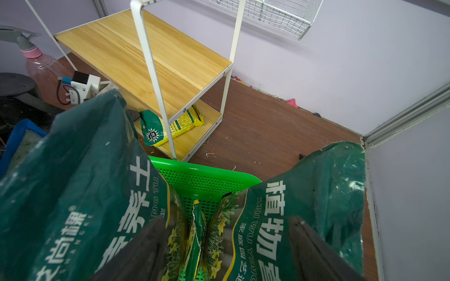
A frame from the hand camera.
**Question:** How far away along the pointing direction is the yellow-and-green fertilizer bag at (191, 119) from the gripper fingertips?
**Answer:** 0.368m more.

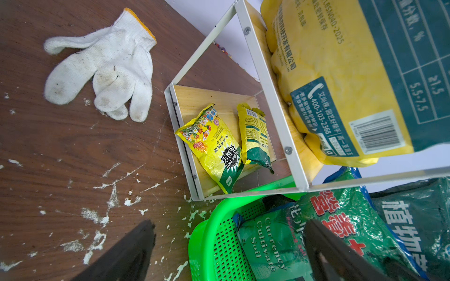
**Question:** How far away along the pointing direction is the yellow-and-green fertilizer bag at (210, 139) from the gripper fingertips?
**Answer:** 0.184m more.

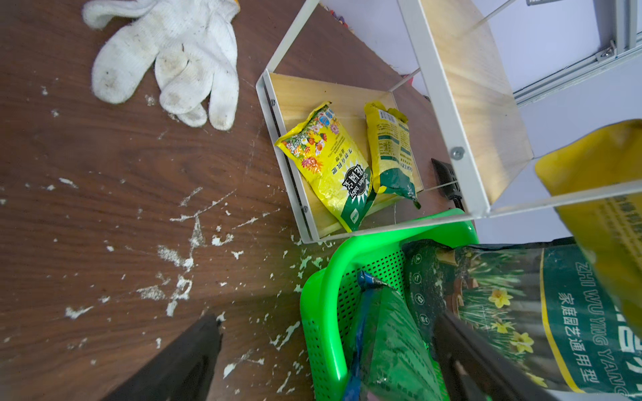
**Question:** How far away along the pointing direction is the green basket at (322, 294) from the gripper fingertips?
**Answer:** 0.064m more.

